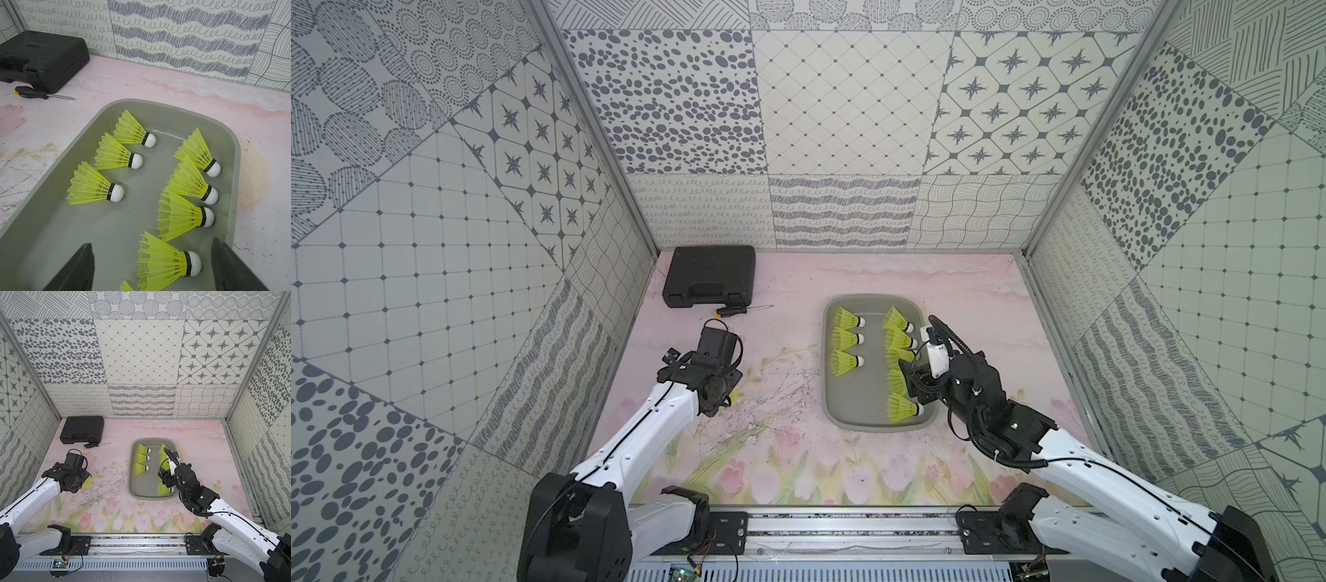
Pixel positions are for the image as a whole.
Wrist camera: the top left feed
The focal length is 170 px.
Q: Tell me the sideways distance I'd have to cover to line up with the box located at (55, 242). Measure in inches.
A: left: 5.6 inches
